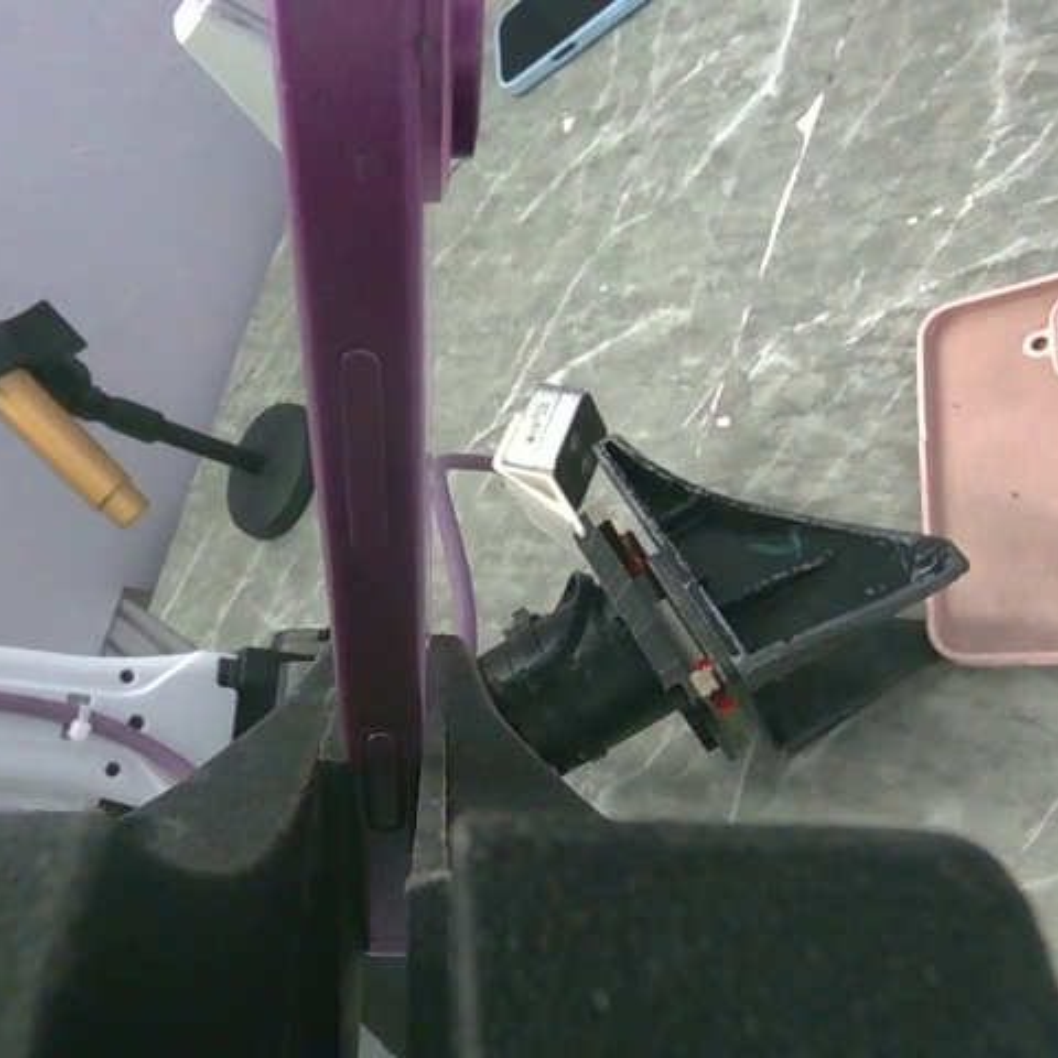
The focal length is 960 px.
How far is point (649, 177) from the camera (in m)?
0.554
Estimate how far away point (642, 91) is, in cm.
57.4
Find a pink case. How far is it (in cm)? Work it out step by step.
Position in the image: (1037, 417)
Edges: (1030, 281), (1051, 664)
Span in the image = √((1051 - 1030)² + (664 - 281)²) = 384 px
True span ≈ 15.4 cm
Depth = focal length × true span / span in the image = 960 × 15.4 / 384 = 38.5 cm
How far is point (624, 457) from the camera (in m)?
0.339
